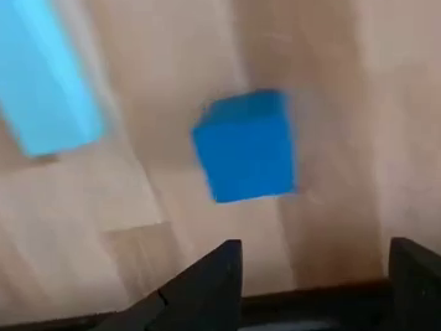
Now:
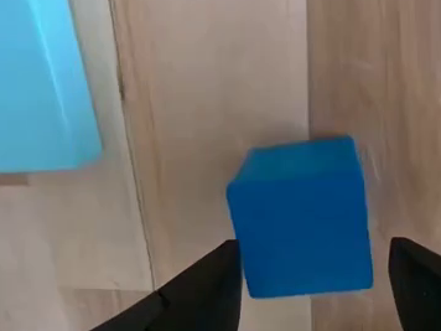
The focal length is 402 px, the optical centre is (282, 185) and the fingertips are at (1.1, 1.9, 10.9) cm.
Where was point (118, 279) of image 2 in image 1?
[136, 219]
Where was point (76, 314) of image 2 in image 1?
[113, 250]
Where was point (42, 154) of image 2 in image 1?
[67, 136]
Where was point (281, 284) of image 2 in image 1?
[238, 192]
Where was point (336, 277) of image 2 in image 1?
[274, 184]
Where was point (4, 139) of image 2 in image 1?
[40, 130]
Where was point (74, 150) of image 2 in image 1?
[87, 129]
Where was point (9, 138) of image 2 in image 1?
[43, 129]
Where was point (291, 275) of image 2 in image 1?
[248, 183]
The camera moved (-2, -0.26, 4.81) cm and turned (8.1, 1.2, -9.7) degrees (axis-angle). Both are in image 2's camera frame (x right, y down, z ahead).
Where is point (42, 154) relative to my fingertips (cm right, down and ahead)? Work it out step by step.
Match in image 1: (67, 136)
Lens distortion: small
Corrected for the turn = (67, 136) rotated by (-8.1, -1.2, 9.7) degrees = (66, 156)
Disparity in x = 66 - 42 = 24 px
Pixels from centre = 66 - 282 = -216 px
Depth = (focal length × move right - pixels from centre × move ahead) / disparity = (402 × (-2) - (-216) × 4.81) / 24 = (-804 - (-1038.96)) / 24 = 234.96 / 24 = 9.8 cm
Right of the camera = (x - centre x) × depth / focal length = (42 - 282) × 9.8 / 402 = -5.9 cm
Down from the camera = (y - centre y) × depth / focal length = (154 - 185) × 9.8 / 402 = -0.8 cm
Offset = (right, down, depth) - fingertips = (-5.9, -0.8, 9.8) - (1.1, 1.9, 10.9) = (-7.0, -2.7, -1.1) cm
Would the fingertips close on that exact spot? no
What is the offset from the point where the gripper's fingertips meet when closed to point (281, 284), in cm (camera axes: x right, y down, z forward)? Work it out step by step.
Match in image 1: (238, 192)
Lens distortion: small
Corrected for the turn = (238, 192) rotated by (-8.1, -1.2, 9.7) degrees = (224, 241)
Disparity in x = 224 - 281 = -57 px
Pixels from centre = 224 - 282 = -58 px
Depth = (focal length × move right - pixels from centre × move ahead) / disparity = (402 × (-2) - (-58) × 4.81) / (-57) = (-804 - (-278.98)) / (-57) = -525.02 / (-57) = 9.2 cm
Right of the camera = (x - centre x) × depth / focal length = (281 - 282) × 9.2 / 402 = 0.0 cm
Down from the camera = (y - centre y) × depth / focal length = (284 - 185) × 9.2 / 402 = 2.3 cm
Offset = (right, down, depth) - fingertips = (0.0, 2.3, 9.2) - (1.1, 1.9, 10.9) = (-1.1, 0.4, -1.7) cm
Would the fingertips close on that exact spot? yes
